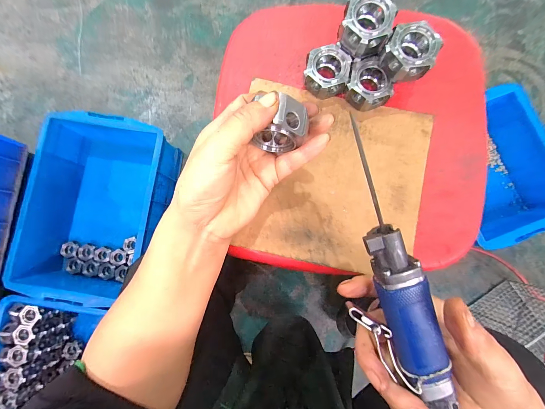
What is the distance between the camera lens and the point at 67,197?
74.5 cm

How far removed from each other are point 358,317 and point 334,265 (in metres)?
0.08

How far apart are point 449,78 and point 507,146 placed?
2.160ft

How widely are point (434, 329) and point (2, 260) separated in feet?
2.87

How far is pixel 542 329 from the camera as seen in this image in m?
0.53

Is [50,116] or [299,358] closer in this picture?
[299,358]

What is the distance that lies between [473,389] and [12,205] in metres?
0.89

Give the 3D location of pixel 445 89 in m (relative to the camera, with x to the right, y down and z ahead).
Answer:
(0.195, -0.130, 0.289)

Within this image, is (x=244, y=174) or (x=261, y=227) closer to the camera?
(x=244, y=174)

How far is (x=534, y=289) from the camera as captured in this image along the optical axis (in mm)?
660

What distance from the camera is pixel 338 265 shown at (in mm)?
252

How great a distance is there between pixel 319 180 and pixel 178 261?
0.15 m

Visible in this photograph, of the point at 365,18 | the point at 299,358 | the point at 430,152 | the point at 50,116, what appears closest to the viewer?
the point at 365,18

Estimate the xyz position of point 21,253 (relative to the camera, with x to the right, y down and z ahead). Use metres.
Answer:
(-0.614, 0.120, 0.628)

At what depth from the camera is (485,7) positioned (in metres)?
0.85

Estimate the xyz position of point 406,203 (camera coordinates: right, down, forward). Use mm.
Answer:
(138, -1, 264)

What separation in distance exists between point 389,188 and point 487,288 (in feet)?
2.40

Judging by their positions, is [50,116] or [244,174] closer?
[244,174]

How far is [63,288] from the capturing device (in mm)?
723

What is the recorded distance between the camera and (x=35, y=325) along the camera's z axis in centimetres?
62.1

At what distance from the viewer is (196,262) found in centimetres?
19.9

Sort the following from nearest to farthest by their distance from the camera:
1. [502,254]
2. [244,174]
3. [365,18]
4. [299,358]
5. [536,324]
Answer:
[244,174], [365,18], [299,358], [536,324], [502,254]
